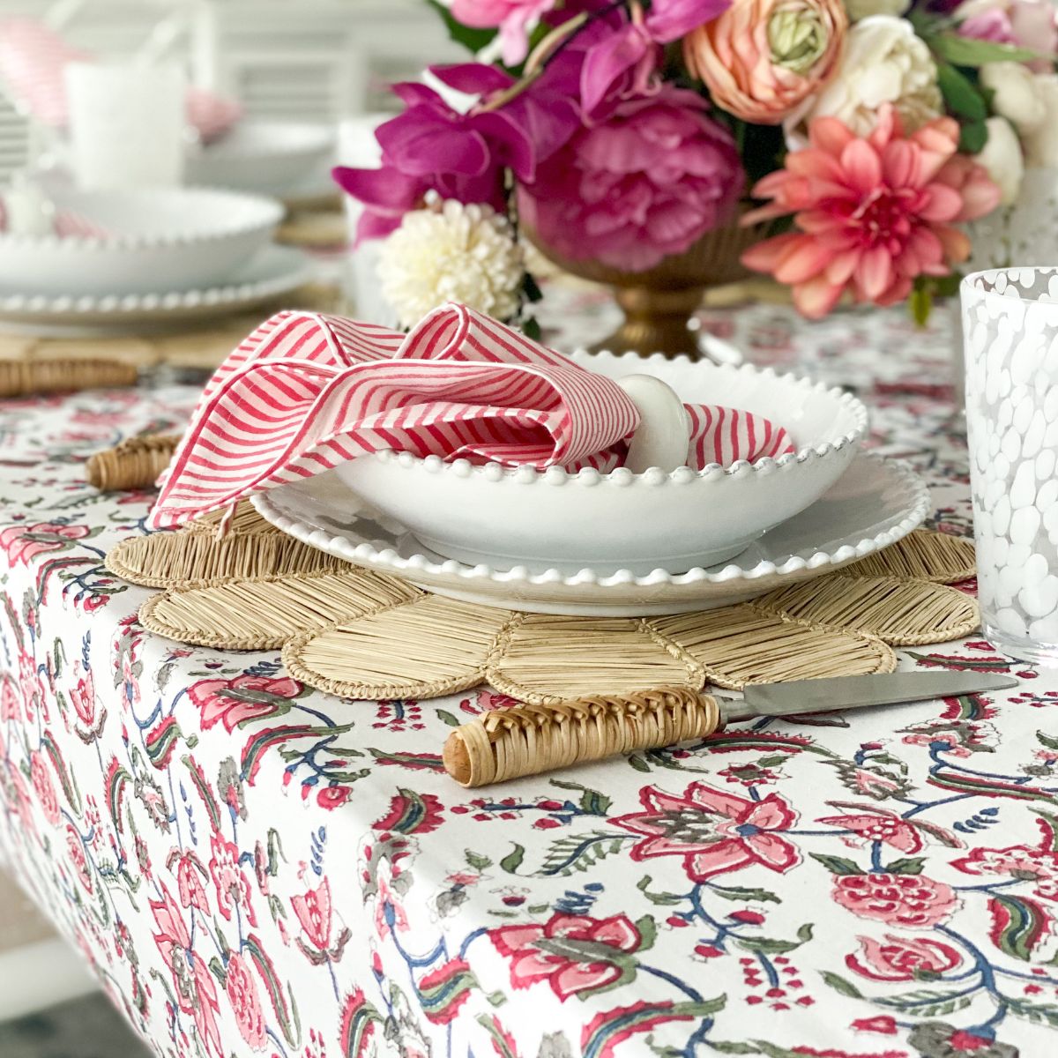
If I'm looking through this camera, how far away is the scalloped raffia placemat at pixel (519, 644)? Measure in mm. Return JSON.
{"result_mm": 865}
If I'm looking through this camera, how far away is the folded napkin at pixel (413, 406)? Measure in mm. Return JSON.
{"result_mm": 887}
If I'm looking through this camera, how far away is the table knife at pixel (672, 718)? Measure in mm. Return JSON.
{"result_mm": 789}
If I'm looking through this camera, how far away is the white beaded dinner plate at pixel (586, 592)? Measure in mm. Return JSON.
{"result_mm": 849}
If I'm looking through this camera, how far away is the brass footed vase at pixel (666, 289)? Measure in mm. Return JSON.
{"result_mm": 1347}
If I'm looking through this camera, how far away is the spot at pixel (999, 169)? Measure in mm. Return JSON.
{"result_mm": 1208}
